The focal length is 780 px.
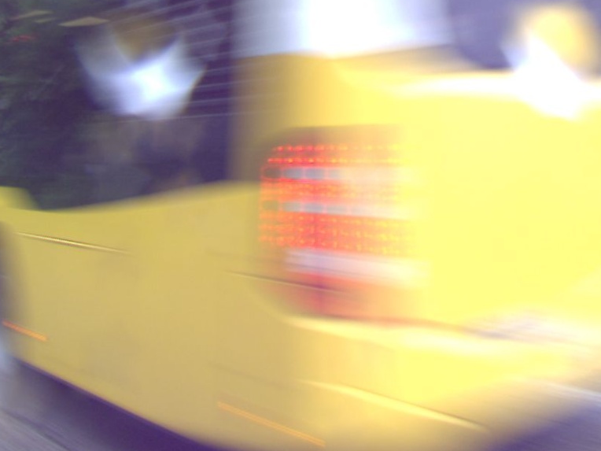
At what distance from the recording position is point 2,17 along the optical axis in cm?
508

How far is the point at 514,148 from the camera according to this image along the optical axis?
2.05 metres

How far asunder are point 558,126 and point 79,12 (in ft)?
16.1

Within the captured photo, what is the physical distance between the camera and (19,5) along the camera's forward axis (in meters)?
4.95

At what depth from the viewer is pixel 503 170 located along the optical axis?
2023 millimetres

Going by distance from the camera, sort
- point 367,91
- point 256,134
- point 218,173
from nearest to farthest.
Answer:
point 367,91, point 256,134, point 218,173

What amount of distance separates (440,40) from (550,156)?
564mm

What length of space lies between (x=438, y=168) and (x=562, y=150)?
358 mm

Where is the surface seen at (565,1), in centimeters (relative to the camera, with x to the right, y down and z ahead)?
(67, -55, 188)

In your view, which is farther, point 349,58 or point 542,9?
point 349,58

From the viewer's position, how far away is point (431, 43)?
6.59 ft

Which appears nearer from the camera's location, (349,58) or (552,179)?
(552,179)

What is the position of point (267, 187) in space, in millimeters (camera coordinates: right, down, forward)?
(-218, -255, 5584)

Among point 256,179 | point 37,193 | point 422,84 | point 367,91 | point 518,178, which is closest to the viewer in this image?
point 518,178

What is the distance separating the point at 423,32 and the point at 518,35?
0.30 meters

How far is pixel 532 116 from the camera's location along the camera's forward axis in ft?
6.46

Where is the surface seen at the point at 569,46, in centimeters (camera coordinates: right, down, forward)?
(66, -42, 183)

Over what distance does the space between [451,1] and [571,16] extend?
1.52 ft

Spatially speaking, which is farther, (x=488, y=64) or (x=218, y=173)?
(x=218, y=173)

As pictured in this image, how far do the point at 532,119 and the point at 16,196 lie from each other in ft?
11.4

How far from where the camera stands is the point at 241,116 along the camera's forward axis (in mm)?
3025

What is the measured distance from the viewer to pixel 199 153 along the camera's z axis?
10.6 feet

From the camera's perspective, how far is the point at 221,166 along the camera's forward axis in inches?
139
